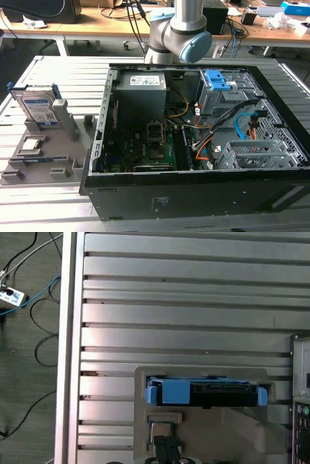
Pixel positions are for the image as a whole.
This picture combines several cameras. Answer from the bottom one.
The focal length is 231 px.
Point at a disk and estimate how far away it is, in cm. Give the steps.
Location: (206, 393)
Endpoints: (145, 391), (266, 393)
Apparent size = √((266 − 145)² + (393 − 391)²) = 121 px
Physical size ≈ 11.3 cm
Distance from the camera = focal length × physical size / apparent size = 231 × 11.3 / 121 = 21.6 cm
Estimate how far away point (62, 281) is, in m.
0.380
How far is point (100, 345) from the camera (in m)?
0.378
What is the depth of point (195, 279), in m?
0.388
